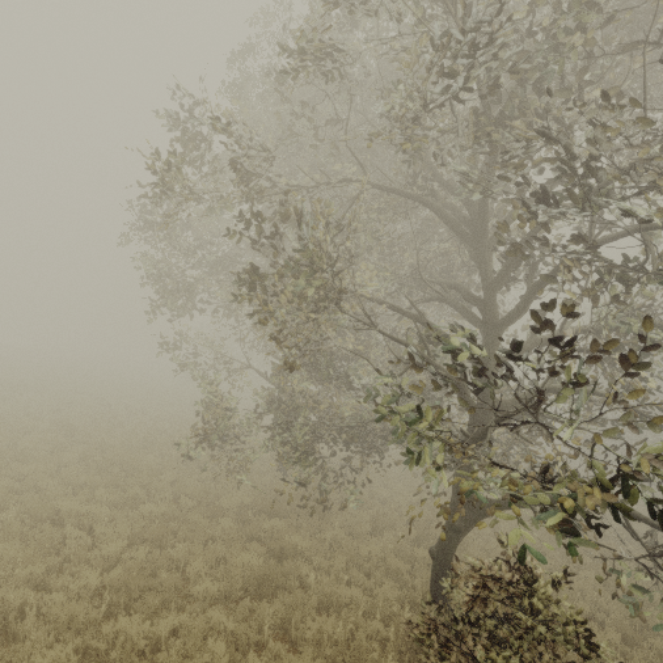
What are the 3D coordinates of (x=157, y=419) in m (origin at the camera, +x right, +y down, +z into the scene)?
(-9.20, 4.59, 21.89)

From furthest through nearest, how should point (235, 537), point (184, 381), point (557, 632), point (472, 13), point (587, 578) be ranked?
point (184, 381)
point (587, 578)
point (235, 537)
point (557, 632)
point (472, 13)

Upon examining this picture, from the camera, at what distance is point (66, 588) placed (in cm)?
719

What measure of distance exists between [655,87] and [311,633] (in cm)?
1362

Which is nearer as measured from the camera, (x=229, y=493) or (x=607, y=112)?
(x=607, y=112)

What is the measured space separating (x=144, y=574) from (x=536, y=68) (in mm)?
10815

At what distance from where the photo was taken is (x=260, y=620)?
7.60 m

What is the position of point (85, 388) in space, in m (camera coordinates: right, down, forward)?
(-16.47, 3.74, 27.29)

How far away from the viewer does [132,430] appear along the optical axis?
1816 centimetres

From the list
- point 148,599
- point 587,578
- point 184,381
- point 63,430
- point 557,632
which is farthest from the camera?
point 184,381

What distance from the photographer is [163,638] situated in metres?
6.56

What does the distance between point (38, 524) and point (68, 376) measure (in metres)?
26.0

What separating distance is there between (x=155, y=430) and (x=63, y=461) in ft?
20.0

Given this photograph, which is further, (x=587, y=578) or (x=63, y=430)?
(x=63, y=430)

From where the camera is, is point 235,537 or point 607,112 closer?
point 607,112

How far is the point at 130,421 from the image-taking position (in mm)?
21223

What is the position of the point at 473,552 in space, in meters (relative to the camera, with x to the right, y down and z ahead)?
(4.03, 6.30, 12.91)

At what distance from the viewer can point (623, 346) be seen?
351 inches

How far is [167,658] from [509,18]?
9177mm

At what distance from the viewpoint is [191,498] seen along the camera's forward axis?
1235cm

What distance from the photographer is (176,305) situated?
50.7 ft

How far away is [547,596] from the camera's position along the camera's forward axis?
5857mm

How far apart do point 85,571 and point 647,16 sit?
15614 mm
